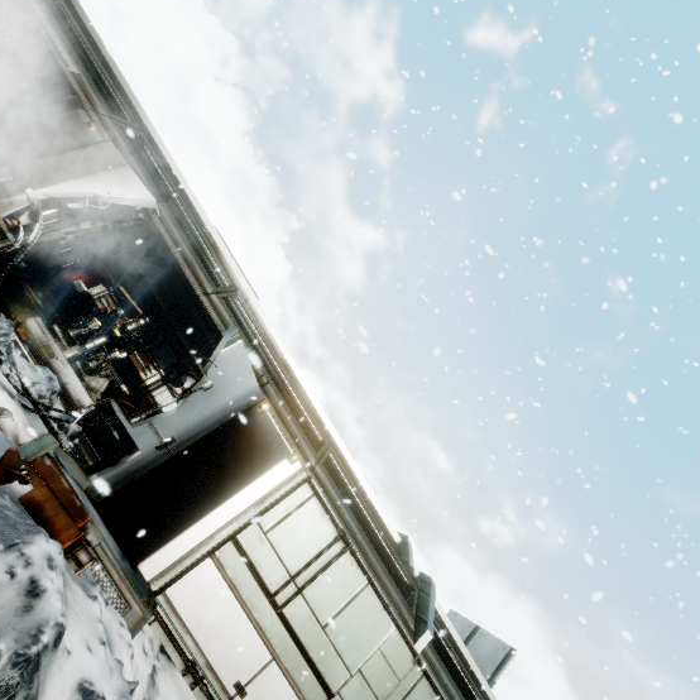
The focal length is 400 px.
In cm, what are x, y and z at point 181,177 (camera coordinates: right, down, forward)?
(-420, -427, 993)

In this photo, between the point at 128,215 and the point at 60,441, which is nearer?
the point at 60,441

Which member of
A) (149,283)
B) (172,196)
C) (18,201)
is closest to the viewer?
(18,201)

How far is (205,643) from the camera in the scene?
225 inches

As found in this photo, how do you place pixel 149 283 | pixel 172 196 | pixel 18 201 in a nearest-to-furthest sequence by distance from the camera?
1. pixel 18 201
2. pixel 172 196
3. pixel 149 283

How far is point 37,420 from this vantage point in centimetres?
523

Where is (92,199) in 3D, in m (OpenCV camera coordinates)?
(-4.04, -2.37, 6.26)

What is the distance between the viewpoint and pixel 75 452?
599 cm

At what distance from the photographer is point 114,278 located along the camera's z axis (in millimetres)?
13059

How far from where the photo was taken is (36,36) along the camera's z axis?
6.24 m

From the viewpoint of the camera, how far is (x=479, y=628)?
15.8m

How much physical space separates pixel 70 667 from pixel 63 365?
10.3m

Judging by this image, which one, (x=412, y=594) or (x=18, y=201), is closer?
(x=18, y=201)

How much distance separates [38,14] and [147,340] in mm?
8994

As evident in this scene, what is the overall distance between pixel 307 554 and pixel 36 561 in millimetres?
4333

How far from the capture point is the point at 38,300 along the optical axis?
1305cm

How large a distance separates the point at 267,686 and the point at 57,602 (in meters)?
4.52

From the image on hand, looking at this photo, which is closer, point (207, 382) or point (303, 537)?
point (207, 382)

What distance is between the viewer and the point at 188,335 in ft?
42.7

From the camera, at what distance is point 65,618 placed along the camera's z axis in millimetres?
2764

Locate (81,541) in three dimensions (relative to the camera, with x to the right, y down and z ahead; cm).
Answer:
(-274, 194, 410)

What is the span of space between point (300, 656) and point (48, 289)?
1364 centimetres

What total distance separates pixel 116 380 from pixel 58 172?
357 inches
